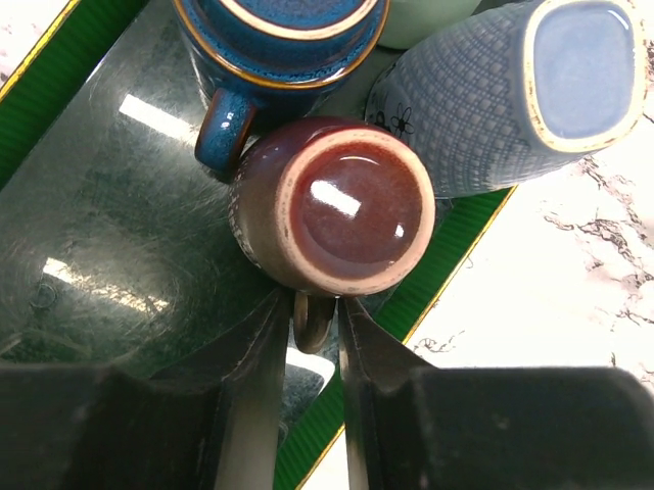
Input: Locate the dark blue mug with one point. Format: JSON
Output: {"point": [277, 31]}
Input: what depth is the maroon mug at
I need it in mm. Format: JSON
Output: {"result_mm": 103}
Input: Point to the grey-blue textured mug, then give the depth in mm. Format: JSON
Output: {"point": [511, 92], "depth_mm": 107}
Input: Checking: how far is the dark green tray at (103, 235) from my camera right now? I need it in mm. Format: JSON
Output: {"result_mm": 166}
Input: Estimate depth: the point at (308, 100). I need it in mm. Format: JSON
Output: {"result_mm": 127}
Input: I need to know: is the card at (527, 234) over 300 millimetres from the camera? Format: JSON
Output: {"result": null}
